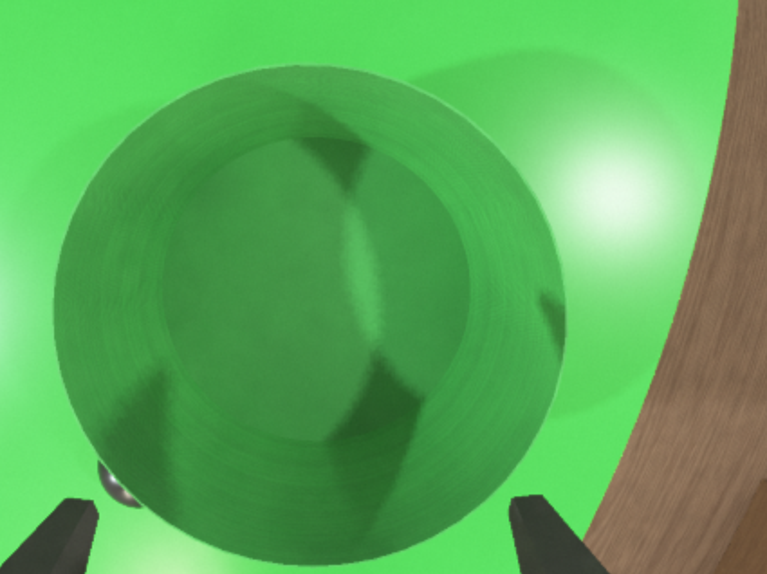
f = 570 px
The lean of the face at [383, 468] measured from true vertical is 13 deg.
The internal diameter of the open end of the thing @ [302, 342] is 18 centimeters.
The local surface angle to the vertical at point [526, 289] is 8 deg.
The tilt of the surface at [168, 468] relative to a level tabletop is 83 deg.
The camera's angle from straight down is 10 deg.
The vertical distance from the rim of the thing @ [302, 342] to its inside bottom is 9 centimeters.
